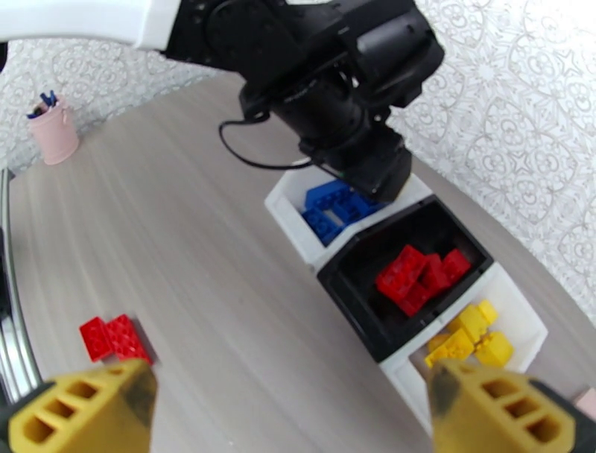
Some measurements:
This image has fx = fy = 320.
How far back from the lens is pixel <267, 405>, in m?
approximately 0.275 m
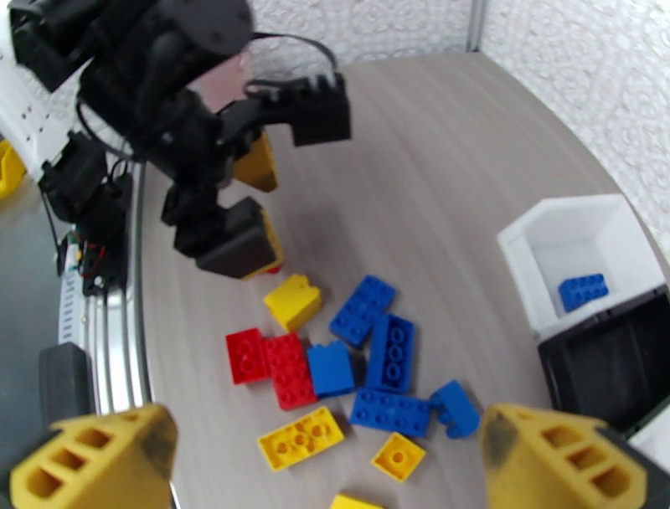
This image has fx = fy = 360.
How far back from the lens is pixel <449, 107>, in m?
approximately 0.494 m
